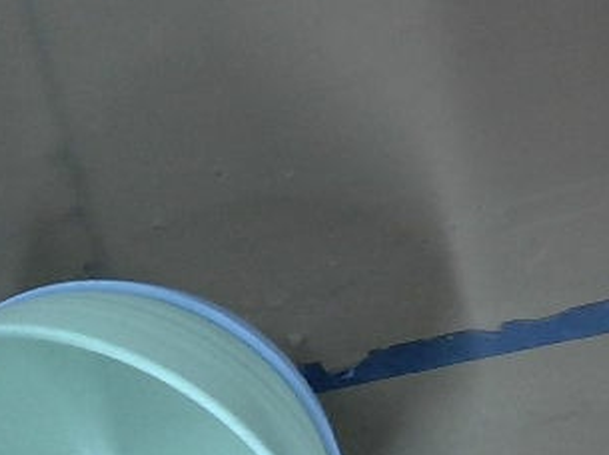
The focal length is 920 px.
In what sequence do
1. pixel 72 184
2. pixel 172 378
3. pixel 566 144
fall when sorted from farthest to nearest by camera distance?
1. pixel 72 184
2. pixel 566 144
3. pixel 172 378

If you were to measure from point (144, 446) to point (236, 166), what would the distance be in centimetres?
9.3

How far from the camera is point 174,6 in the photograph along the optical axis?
0.29 m

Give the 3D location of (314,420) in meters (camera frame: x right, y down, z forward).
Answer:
(0.003, 0.053, 0.249)

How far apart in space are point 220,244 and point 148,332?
69mm

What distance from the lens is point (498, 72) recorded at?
0.906 feet

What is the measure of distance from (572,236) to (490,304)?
3.2 cm

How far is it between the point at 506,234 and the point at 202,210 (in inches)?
3.74

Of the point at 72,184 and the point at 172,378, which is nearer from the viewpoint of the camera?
the point at 172,378

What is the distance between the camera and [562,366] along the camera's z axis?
284mm

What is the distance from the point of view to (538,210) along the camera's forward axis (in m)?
0.28

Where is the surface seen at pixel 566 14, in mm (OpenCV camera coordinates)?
(76, -61, 272)

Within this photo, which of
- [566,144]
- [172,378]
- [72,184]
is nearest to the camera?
[172,378]

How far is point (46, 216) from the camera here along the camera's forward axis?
0.30 meters

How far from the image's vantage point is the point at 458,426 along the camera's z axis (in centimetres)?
29.1

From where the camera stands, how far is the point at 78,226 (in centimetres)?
30.1

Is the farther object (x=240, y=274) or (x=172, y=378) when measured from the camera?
(x=240, y=274)

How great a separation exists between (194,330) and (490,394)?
103mm

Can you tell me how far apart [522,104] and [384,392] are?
9.9 centimetres

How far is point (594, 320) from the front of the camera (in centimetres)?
28.1

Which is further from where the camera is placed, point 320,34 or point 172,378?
point 320,34

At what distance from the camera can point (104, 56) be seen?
0.960 ft

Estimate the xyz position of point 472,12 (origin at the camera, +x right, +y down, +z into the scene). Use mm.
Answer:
(49, -63, 275)
